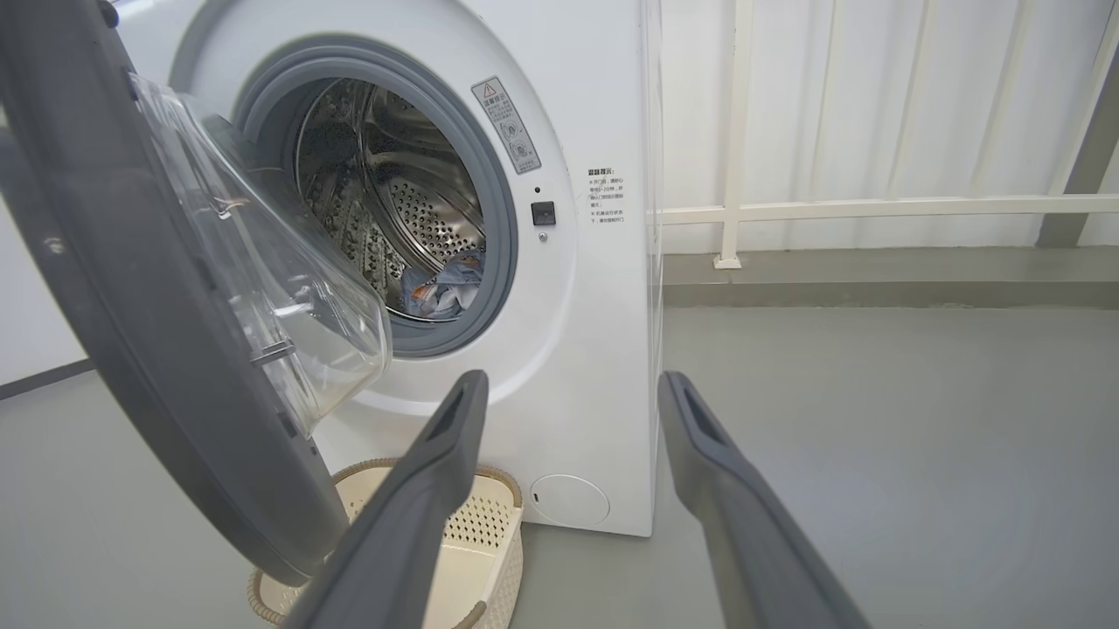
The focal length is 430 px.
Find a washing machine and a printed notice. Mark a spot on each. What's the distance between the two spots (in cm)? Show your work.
Washing machine: pixel (452, 119), depth ≈ 36.5 cm
Printed notice: pixel (491, 94), depth ≈ 35.1 cm
Gap in the image plane ≈ 3.9 cm
Depth gap = 36.5 − 35.1 = 1.4 cm
Straight-line distance = √(gap in the image plane² + depth gap²) = √(3.9² + 1.4²) = 4.1 cm
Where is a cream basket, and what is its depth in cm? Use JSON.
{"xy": [479, 534], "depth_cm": 55.7}
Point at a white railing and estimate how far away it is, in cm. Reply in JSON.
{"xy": [732, 212], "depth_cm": 100.6}
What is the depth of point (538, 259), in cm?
41.3
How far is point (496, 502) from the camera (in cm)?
53.7
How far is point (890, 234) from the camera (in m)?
1.117
